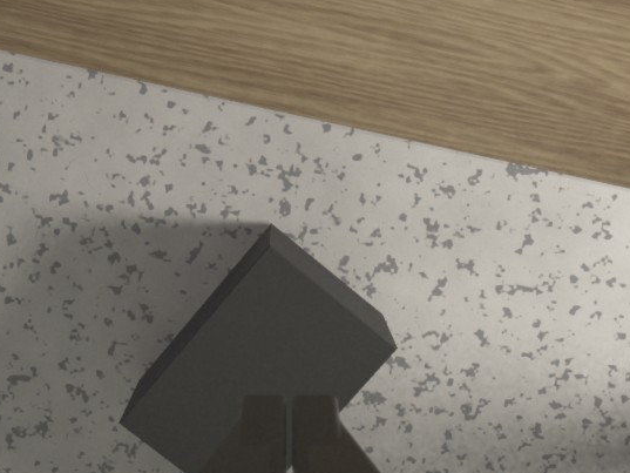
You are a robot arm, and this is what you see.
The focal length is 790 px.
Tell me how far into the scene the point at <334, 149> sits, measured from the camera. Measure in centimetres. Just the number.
49.0
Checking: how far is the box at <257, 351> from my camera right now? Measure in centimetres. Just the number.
44.2
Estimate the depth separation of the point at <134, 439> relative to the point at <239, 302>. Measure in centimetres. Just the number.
8.5
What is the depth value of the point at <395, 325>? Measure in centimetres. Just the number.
51.4
